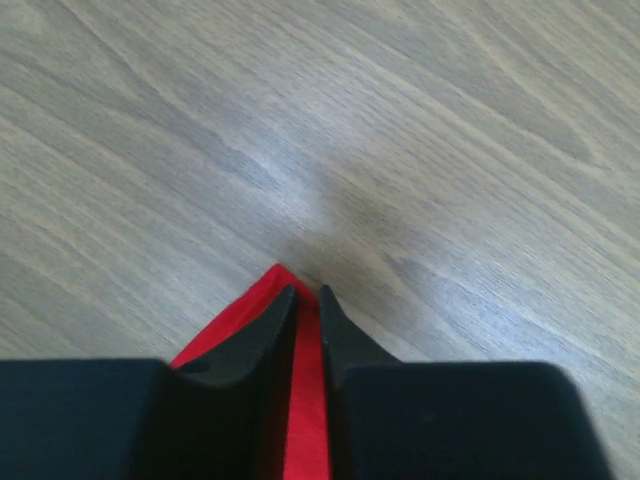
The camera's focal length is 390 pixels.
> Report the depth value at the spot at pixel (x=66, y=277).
About 6.3 inches.
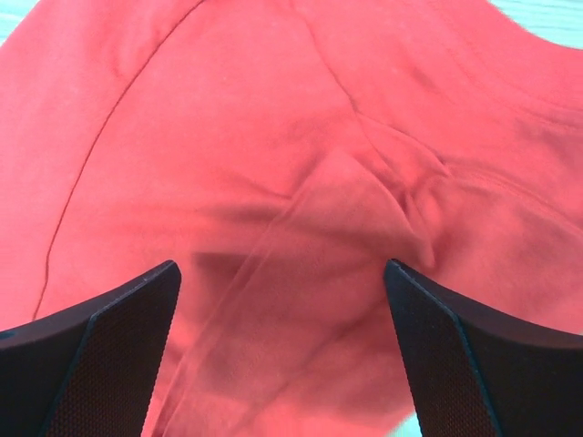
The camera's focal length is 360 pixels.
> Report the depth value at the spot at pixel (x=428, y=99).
About 6.0 inches.
